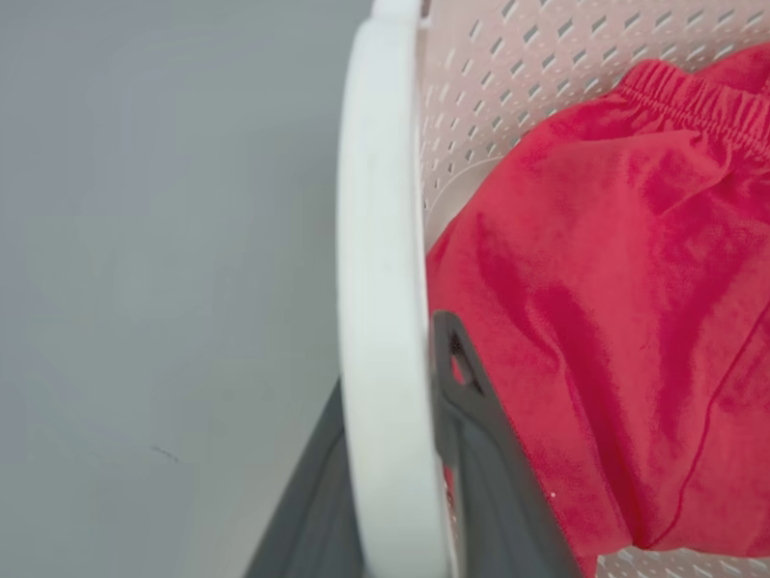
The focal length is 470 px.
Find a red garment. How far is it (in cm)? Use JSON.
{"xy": [722, 264], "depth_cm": 14.6}
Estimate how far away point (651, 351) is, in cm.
15.1
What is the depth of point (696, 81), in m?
0.15
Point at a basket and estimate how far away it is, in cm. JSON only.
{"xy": [520, 42], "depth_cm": 13.9}
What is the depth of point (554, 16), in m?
0.14
